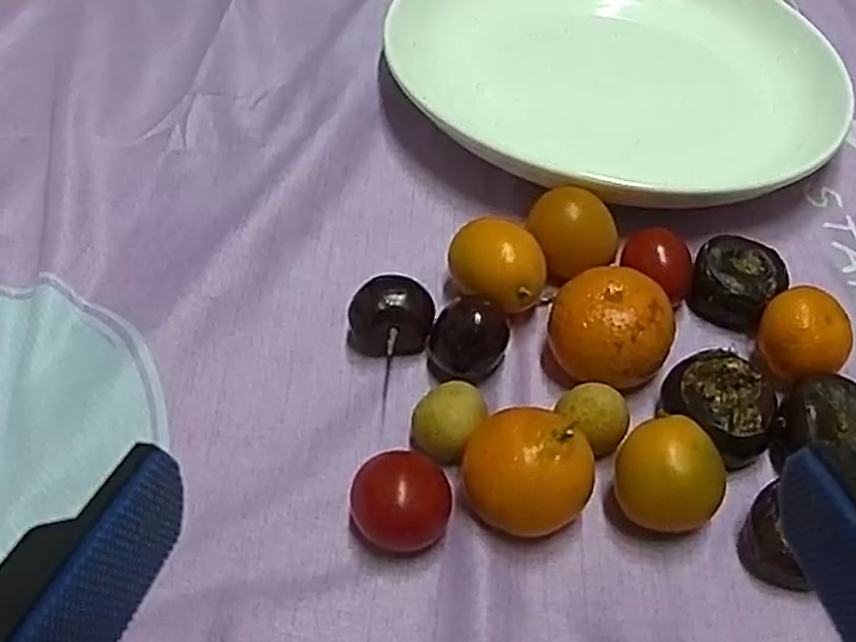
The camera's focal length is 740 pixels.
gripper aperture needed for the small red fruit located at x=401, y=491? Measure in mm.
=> 30 millimeters
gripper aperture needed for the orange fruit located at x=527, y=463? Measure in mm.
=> 39 millimeters
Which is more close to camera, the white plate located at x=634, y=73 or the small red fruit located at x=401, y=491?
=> the small red fruit
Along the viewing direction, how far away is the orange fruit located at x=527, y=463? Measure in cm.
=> 20.6 centimeters
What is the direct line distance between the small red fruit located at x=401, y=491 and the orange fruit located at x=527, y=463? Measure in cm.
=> 3.7 centimeters
